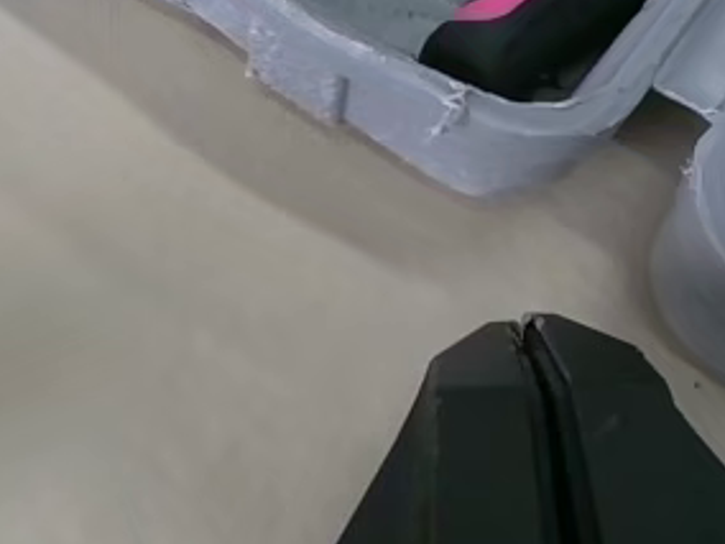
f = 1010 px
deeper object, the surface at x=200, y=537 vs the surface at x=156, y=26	The surface at x=156, y=26.
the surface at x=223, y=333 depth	4.4 inches.
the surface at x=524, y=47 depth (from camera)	4.5 inches.
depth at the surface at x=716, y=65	4.5 inches.
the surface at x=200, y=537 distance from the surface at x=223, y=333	0.9 inches.
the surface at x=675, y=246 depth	4.2 inches.
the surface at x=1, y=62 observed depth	4.9 inches.
